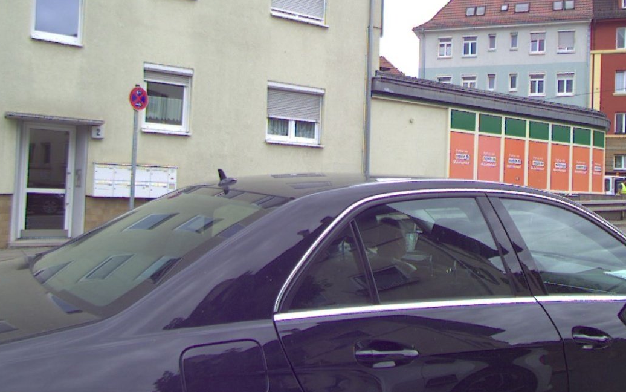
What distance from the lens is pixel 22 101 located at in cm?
1125

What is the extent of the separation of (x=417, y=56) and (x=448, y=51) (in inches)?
107

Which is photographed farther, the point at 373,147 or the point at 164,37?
the point at 373,147

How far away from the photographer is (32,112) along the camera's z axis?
36.1 feet

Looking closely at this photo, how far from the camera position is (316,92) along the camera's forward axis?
1497 centimetres

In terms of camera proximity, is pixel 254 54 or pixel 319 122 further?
pixel 319 122

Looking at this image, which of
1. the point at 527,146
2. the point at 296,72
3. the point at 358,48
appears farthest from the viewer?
the point at 527,146

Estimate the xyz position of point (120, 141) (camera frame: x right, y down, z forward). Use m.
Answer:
(-3.97, -1.09, 12.27)

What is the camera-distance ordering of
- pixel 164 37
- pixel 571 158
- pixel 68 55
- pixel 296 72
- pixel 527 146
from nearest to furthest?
1. pixel 68 55
2. pixel 164 37
3. pixel 296 72
4. pixel 527 146
5. pixel 571 158

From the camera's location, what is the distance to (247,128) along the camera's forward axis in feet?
45.3

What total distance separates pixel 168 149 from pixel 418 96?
7.37m

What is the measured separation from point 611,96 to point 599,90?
3.48 feet

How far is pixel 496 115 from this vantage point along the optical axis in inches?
722

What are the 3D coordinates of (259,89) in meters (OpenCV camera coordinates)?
(-1.25, -2.42, 13.93)

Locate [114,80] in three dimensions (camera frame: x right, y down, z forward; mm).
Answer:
(-4062, -2277, 12129)

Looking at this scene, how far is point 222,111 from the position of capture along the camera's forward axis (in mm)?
13438

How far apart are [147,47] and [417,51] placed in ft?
143

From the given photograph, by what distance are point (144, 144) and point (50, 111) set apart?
79.3 inches

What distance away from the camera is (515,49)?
49948mm

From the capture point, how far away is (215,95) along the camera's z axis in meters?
13.3

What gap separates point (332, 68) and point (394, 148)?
9.39 feet

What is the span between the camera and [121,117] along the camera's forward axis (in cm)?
1223

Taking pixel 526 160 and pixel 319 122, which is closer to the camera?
pixel 319 122
